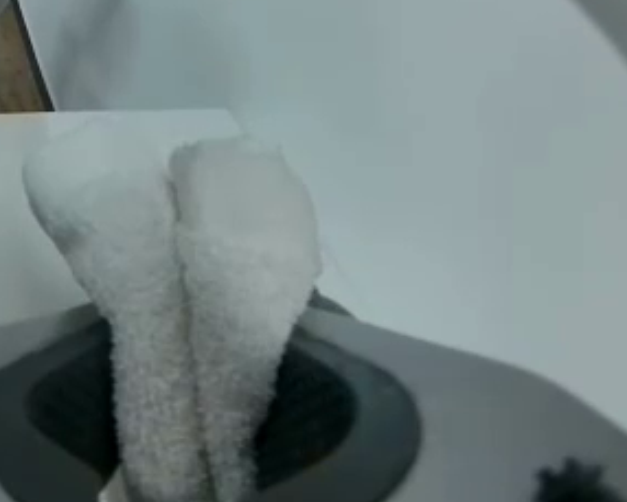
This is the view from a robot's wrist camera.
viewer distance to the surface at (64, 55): 803mm
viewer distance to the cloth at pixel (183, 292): 75mm
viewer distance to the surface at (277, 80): 541mm
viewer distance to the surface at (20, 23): 851mm
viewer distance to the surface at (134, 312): 70mm
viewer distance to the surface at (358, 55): 473mm
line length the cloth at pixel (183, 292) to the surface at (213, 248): 13mm
